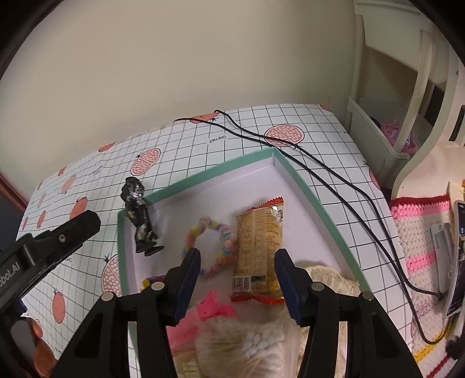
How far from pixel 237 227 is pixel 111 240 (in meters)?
0.199

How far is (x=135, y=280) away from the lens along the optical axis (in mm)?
178

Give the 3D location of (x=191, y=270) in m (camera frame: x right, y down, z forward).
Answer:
(-0.024, 0.036, 0.091)

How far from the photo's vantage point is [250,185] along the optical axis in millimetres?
227

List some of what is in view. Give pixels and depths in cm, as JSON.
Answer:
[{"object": "tray", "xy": [293, 174], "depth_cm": 19.8}, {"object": "snack packet", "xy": [258, 244], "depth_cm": 15.5}]

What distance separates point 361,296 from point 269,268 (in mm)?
85

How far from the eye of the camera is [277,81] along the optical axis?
32.2 centimetres

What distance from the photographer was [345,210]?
0.622ft

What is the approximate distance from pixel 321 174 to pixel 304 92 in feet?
0.834

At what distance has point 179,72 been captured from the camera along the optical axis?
29.5 centimetres

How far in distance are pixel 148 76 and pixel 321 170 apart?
1.324ft

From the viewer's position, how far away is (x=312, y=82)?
0.313m

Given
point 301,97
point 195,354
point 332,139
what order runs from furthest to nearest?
point 301,97
point 332,139
point 195,354

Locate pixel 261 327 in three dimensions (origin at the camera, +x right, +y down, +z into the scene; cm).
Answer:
(1.7, 8.1, 9.7)

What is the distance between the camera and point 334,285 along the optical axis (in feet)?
0.424

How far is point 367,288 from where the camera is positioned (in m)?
0.115

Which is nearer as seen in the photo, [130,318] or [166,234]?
[130,318]

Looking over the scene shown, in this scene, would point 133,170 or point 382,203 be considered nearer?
point 382,203
